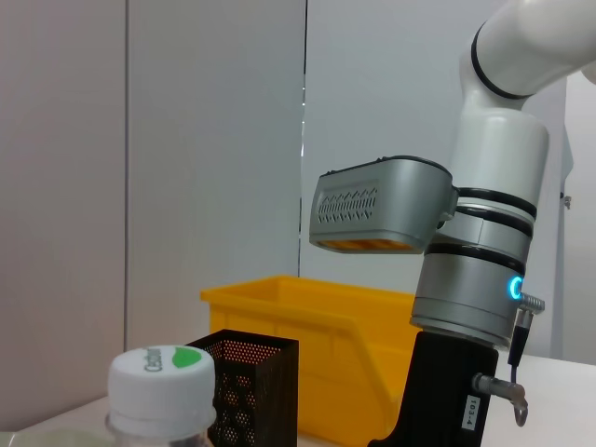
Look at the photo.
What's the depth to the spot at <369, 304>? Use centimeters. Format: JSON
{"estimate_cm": 62.0}

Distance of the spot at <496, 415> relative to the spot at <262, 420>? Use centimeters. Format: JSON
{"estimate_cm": 30.6}

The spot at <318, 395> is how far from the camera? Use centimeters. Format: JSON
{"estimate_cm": 51.6}

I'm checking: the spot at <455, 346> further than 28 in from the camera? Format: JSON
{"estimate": false}

